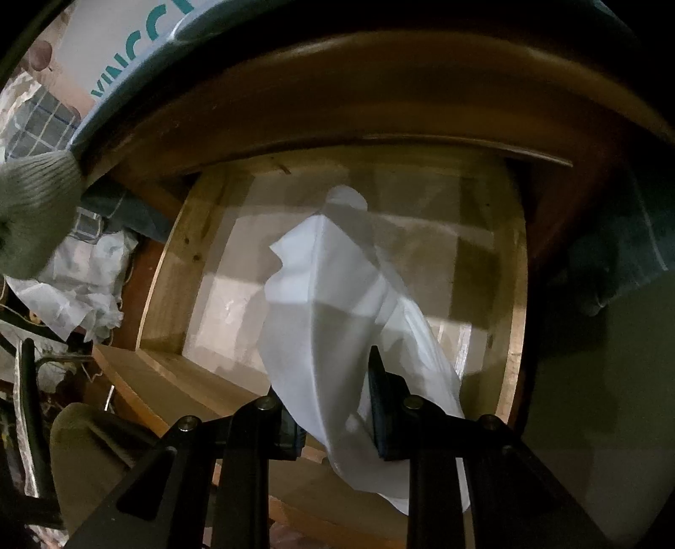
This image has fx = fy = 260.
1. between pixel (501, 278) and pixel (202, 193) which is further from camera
pixel (202, 193)
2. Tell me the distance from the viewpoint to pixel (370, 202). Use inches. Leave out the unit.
10.3
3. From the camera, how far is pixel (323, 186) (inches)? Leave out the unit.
11.3
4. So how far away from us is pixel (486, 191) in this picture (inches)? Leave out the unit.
8.7
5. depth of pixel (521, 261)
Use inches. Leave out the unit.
5.4
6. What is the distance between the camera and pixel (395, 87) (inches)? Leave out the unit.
3.1
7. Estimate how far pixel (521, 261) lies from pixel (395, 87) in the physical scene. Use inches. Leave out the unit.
5.1
